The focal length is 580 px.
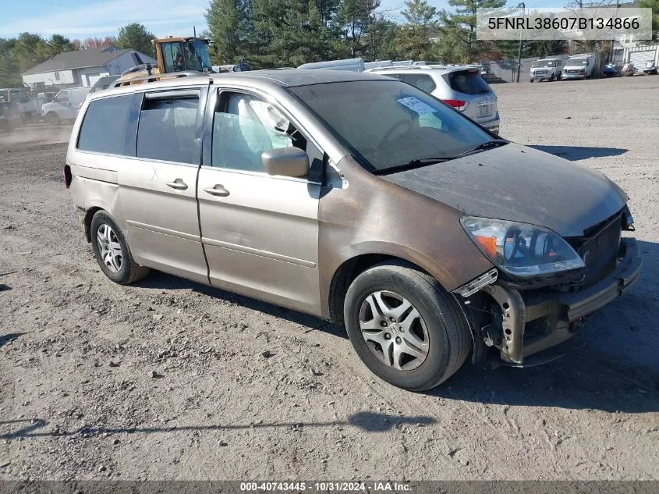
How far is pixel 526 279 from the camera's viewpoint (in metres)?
3.05

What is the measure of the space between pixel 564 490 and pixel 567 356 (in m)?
1.31

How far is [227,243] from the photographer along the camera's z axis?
170 inches

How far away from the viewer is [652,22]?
53.8 metres

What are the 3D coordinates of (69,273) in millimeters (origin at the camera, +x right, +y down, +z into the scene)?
(-2838, 289, 6352)

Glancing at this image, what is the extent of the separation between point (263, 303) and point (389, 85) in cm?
213

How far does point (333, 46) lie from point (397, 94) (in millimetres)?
48533

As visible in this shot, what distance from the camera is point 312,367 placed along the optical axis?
3.97 meters

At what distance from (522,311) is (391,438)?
983 mm

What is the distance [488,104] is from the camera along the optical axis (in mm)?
10930

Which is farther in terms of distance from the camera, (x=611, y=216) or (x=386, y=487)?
(x=611, y=216)

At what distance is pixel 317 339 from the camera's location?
14.4 ft

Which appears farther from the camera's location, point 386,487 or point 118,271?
point 118,271

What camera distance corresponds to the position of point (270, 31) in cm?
5228

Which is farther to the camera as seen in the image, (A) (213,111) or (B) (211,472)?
(A) (213,111)

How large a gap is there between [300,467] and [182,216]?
2334 mm

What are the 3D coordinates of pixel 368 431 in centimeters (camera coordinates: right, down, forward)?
(22, 103, 325)

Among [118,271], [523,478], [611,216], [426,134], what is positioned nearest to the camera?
[523,478]

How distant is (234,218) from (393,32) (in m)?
59.6

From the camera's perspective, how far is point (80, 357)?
436 cm

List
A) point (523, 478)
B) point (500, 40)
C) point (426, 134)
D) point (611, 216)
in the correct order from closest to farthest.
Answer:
point (523, 478) → point (611, 216) → point (426, 134) → point (500, 40)

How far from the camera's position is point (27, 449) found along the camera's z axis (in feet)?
10.8

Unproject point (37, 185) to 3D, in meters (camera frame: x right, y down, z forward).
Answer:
(-6.37, -1.34, 12.70)
